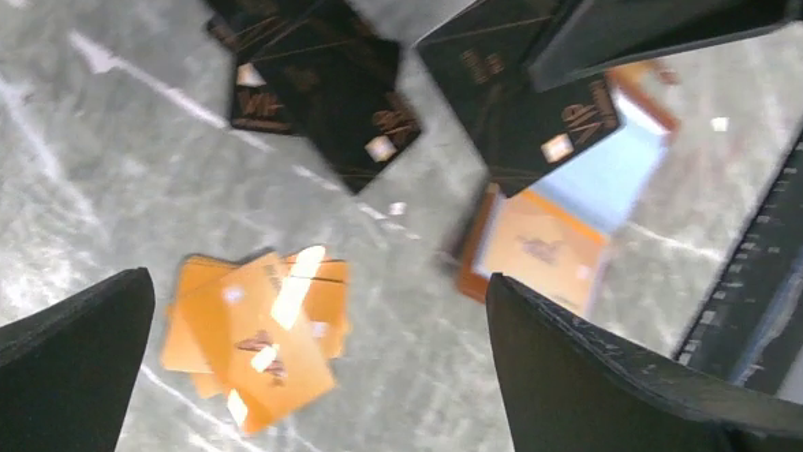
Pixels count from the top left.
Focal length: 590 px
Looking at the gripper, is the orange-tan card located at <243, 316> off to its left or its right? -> Left
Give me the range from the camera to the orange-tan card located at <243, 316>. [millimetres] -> About 293mm
